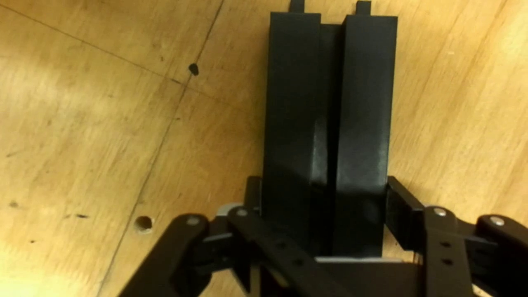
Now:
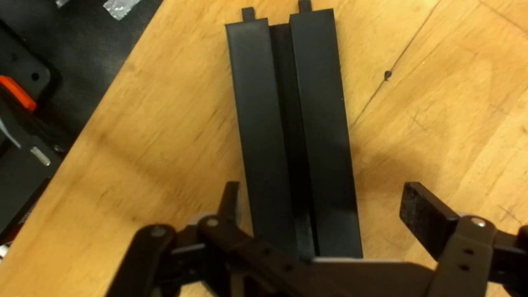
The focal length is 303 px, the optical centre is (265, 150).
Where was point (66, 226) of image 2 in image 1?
out of view
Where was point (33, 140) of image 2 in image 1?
out of view
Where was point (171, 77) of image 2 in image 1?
out of view
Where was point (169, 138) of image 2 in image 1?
out of view
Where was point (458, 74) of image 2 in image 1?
out of view
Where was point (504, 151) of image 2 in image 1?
out of view
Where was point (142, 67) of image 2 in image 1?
out of view
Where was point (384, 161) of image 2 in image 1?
out of view
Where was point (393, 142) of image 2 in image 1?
out of view
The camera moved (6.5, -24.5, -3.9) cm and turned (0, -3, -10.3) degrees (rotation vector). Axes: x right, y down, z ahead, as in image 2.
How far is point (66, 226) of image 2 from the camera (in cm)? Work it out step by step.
Same point in image 1: out of view, so can't triangulate
Estimated depth: about 20.1 cm
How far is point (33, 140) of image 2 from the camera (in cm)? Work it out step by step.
Same point in image 1: out of view, so can't triangulate
Estimated depth: about 23.8 cm
